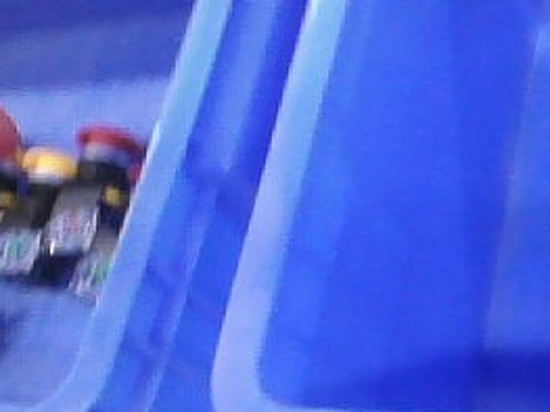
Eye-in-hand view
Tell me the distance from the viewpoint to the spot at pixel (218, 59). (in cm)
38.4 cm
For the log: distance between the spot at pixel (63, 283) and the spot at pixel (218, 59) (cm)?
25.7 cm
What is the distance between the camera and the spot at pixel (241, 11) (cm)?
39.8 cm
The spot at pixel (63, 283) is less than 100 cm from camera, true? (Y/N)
Y
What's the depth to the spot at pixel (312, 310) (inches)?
12.9 in
